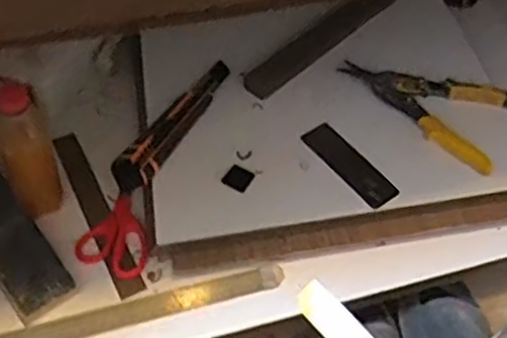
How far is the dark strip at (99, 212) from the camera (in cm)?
78.8
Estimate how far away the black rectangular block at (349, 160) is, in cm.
81.0
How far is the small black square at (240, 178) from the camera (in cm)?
78.3
